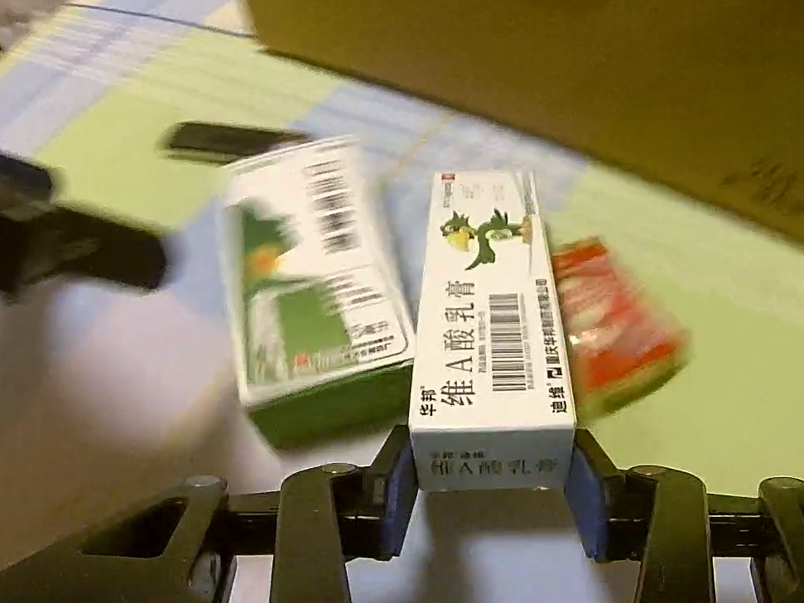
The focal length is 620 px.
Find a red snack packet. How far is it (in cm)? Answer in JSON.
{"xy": [628, 348], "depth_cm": 20.0}
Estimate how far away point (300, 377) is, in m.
0.168
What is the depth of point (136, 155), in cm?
28.1
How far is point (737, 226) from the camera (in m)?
0.250
